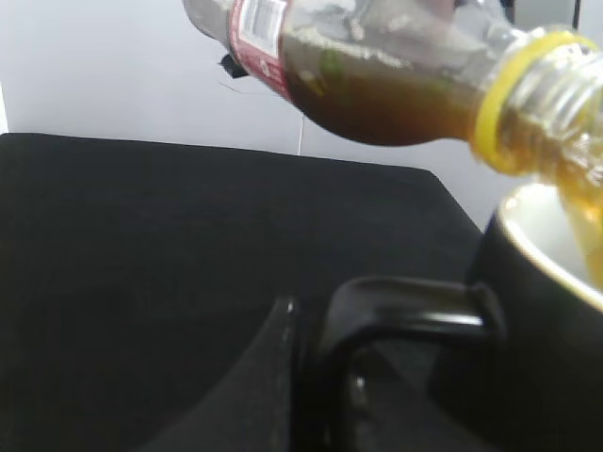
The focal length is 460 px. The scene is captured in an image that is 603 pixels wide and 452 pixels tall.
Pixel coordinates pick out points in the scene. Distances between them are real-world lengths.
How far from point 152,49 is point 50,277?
36.0 centimetres

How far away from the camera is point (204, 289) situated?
376mm

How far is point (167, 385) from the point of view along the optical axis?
288 millimetres

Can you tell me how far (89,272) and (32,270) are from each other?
43mm

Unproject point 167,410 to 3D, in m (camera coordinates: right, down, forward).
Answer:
(-0.079, 0.117, 0.274)

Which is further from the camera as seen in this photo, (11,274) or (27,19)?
(27,19)

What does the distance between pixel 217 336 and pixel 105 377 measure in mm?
76

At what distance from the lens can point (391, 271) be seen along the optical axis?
0.438 metres

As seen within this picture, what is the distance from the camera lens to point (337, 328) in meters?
0.079

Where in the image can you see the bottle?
(377, 86)

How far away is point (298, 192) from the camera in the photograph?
56.6 cm

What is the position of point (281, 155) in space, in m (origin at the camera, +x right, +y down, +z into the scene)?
(-0.029, -0.080, 0.675)

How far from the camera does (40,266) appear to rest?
14.84 inches

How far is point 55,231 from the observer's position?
1.394 ft

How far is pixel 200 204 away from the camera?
1.664 feet

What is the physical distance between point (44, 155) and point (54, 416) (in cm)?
40.2

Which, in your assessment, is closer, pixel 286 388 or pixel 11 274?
pixel 286 388

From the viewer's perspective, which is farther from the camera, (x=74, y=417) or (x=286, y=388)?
(x=74, y=417)
